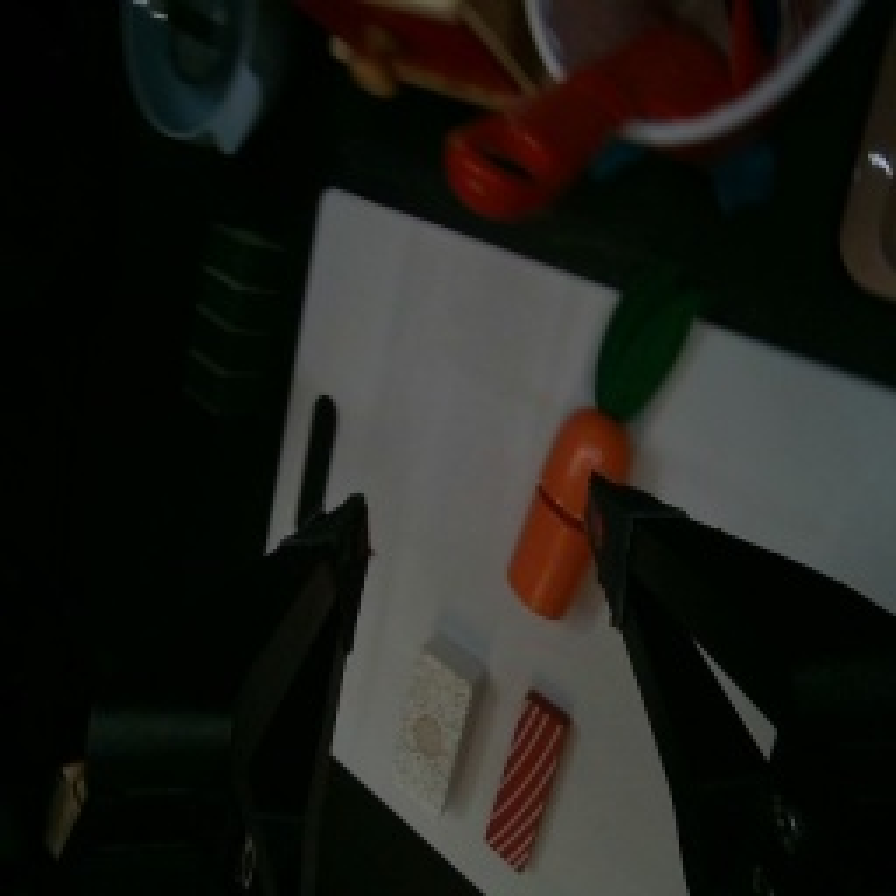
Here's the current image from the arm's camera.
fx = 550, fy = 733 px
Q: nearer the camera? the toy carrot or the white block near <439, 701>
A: The toy carrot
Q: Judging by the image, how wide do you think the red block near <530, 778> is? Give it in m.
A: 0.026 meters
